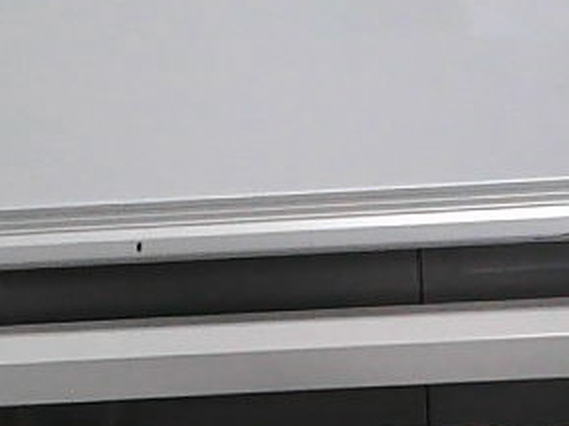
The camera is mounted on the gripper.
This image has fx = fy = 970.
Operator: What's the range from the camera to the point at <227, 341>?
Robot: It's 0.324 metres away.
Operator: The point at <318, 115> and the point at <377, 321>: which one is nearer to the camera?
Robot: Closer: the point at <318, 115>
Operator: Estimate the true distance between the point at <227, 341> and the point at <66, 379>.
Robot: It comes to 0.055 metres.
